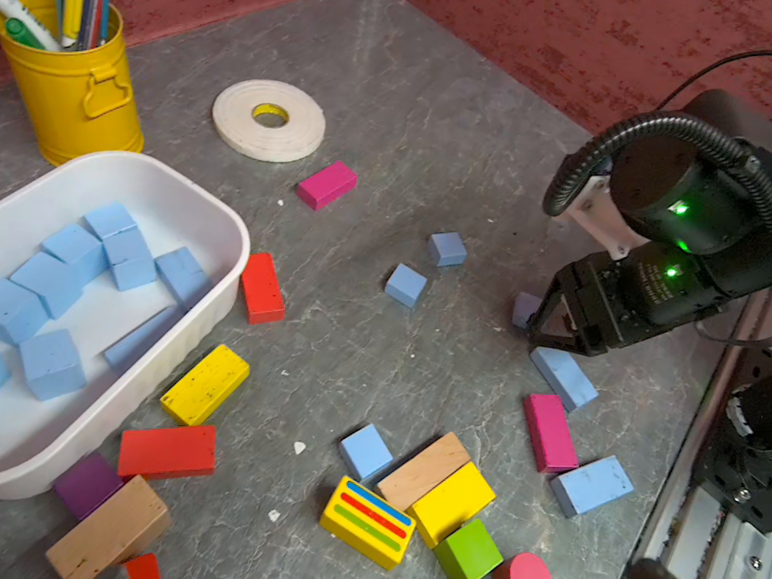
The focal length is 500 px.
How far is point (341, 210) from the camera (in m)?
0.52
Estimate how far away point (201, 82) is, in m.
0.58
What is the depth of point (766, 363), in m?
0.51
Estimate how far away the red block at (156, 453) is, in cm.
31.9
